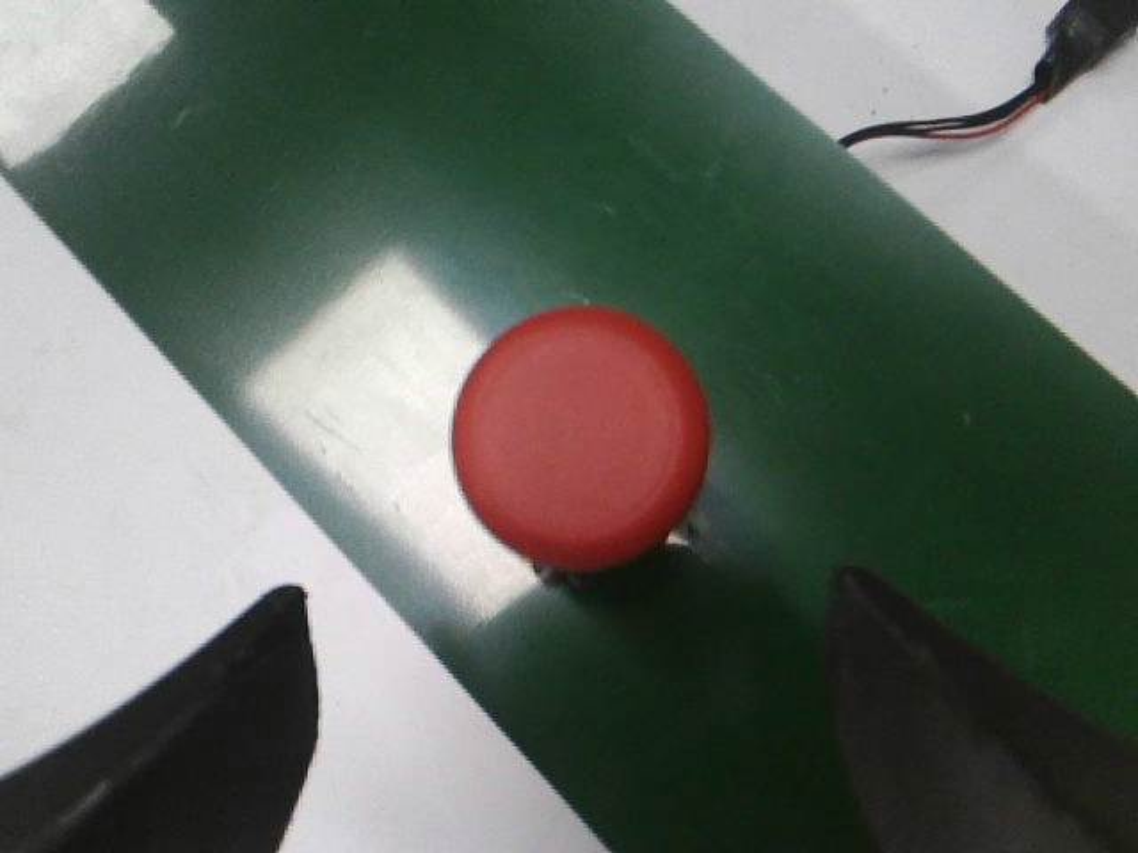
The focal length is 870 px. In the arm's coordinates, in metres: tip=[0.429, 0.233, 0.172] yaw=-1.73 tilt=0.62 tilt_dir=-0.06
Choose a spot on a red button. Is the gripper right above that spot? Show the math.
Red button: at (582, 434)
Going straight down, the gripper lands at: (610, 643)
Error right in the picture ≈ 0.001 m
Error up in the picture ≈ 0.027 m
Picture right, in the arm's axes = (cos(yaw), sin(yaw)) = (cos(-1.73), sin(-1.73)) = (-0.159, -0.987)
Picture up, in the arm's axes = (-sin(yaw), cos(yaw)) = (0.987, -0.159)
Move = error right · picture right + error up · picture up = 0.001 · (-0.159, -0.987) + 0.027 · (0.987, -0.159) = (0.026, -0.005) m
Goal = tip + move = (0.429, 0.233) + (0.026, -0.005) = (0.455, 0.228) m
Distance to move = √(0.026² + (-0.005)²) = 0.026 m
Lined up (within 0.02 m)? 0.026 ≥ 0.02, so no
